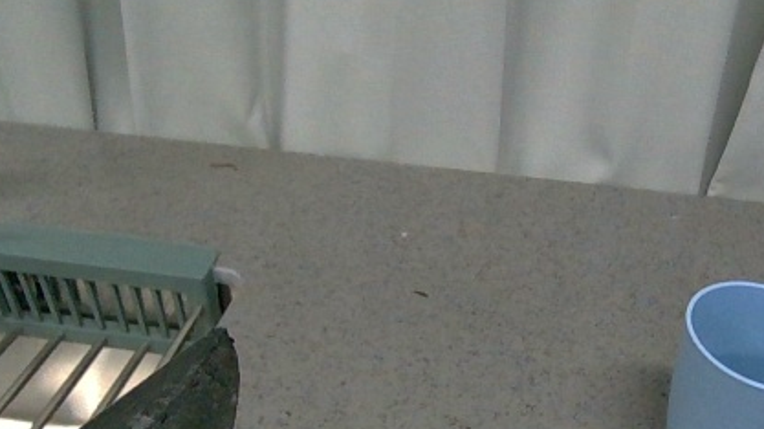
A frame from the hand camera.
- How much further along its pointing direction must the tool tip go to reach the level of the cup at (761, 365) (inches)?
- 9.2 inches
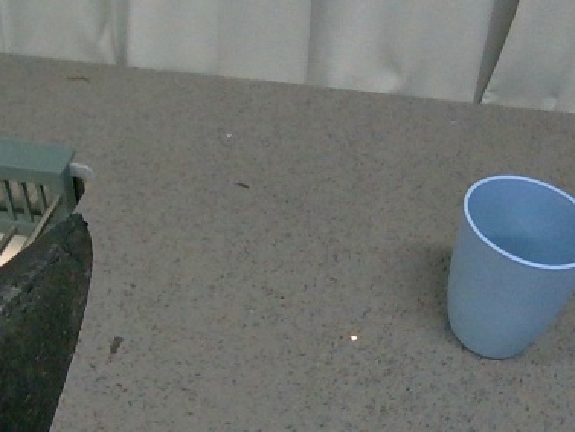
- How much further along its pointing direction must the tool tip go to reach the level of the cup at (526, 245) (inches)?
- 9.2 inches
